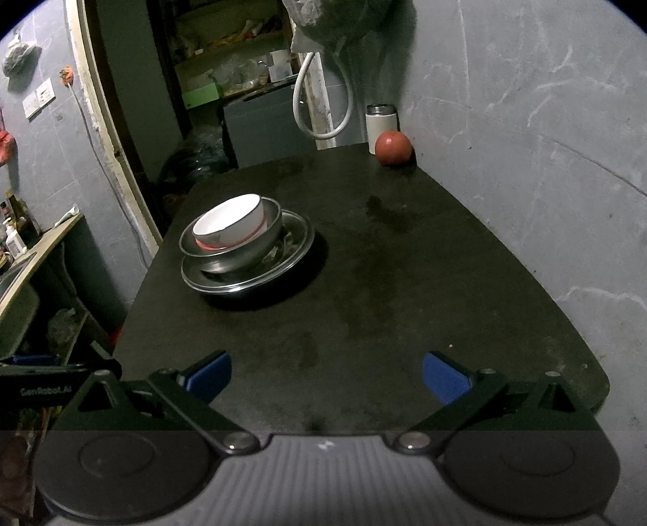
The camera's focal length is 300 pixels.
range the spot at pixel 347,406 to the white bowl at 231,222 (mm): 211
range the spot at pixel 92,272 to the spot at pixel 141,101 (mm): 1251
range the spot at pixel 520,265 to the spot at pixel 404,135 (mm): 346
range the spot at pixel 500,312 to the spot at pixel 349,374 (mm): 148
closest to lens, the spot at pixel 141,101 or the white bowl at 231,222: white bowl at 231,222
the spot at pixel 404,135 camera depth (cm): 50.7
